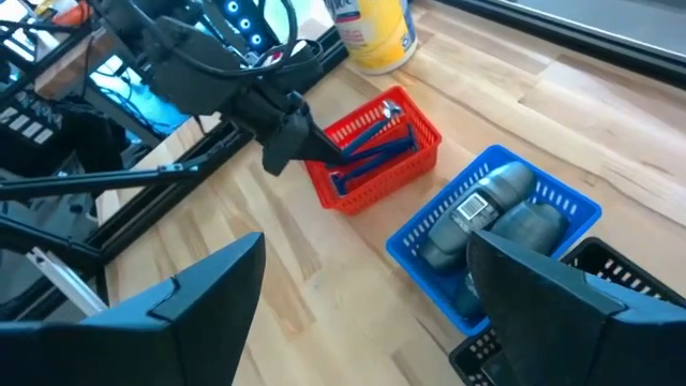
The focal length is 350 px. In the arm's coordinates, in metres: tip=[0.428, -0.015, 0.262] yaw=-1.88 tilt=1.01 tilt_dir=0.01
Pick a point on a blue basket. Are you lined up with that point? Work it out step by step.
Blue basket: at (582, 210)
Where the gripper would land if lowered vertically: (486, 356)
Offset right in the picture: about 0.102 m
Offset up in the picture: about 0.102 m
Picture right, in the arm's axes = (cos(yaw), sin(yaw)) = (cos(-1.88), sin(-1.88)) = (-0.304, -0.953)
Picture up, in the arm's axes = (-sin(yaw), cos(yaw)) = (0.953, -0.304)
Move = offset right * picture right + offset up * picture up = 0.102 * (-0.304, -0.953) + 0.102 * (0.953, -0.304) = (0.066, -0.128) m
Goal = tip + move = (0.428, -0.015) + (0.066, -0.128) = (0.494, -0.143) m
Length of the move = sqrt(0.066^2 + (-0.128)^2) = 0.144 m
Lined up (within 0.02 m)? 0.144 >= 0.02, so no
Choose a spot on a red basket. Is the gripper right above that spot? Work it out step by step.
Red basket: at (372, 187)
Where the gripper would land if lowered vertically: (486, 356)
Offset right in the picture: about -0.083 m
Offset up in the picture: about 0.178 m
Picture right, in the arm's axes = (cos(yaw), sin(yaw)) = (cos(-1.88), sin(-1.88)) = (-0.304, -0.953)
Picture up, in the arm's axes = (-sin(yaw), cos(yaw)) = (0.953, -0.304)
Move = offset right * picture right + offset up * picture up = -0.083 * (-0.304, -0.953) + 0.178 * (0.953, -0.304) = (0.195, 0.025) m
Goal = tip + move = (0.428, -0.015) + (0.195, 0.025) = (0.623, 0.010) m
Length of the move = sqrt(0.195^2 + 0.025^2) = 0.197 m
Lined up (within 0.02 m)? 0.197 >= 0.02, so no
